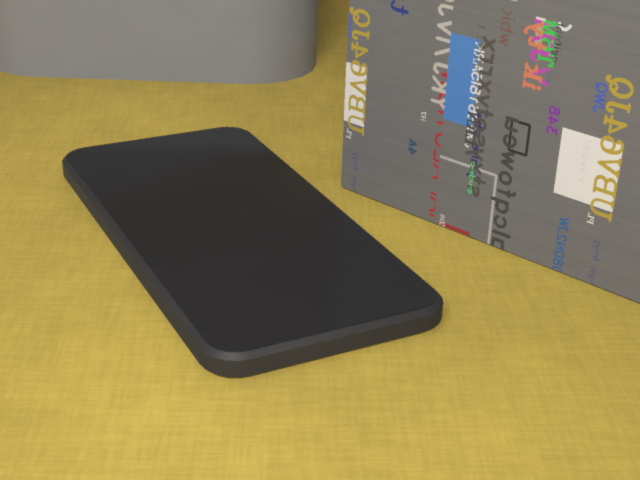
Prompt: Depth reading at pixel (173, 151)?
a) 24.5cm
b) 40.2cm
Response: b

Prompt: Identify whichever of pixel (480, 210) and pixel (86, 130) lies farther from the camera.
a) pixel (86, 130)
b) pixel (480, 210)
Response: a

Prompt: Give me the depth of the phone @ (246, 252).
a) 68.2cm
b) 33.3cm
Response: b

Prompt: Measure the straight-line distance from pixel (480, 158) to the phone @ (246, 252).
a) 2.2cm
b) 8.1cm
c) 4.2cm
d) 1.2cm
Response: b

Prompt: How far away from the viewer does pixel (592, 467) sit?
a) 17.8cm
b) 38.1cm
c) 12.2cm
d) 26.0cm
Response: d

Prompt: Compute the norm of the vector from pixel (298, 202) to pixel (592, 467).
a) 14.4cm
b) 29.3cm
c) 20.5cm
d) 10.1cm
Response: a

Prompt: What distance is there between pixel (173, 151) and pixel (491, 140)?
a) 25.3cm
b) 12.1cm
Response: b

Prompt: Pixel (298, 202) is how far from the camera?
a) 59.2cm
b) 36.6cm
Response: b

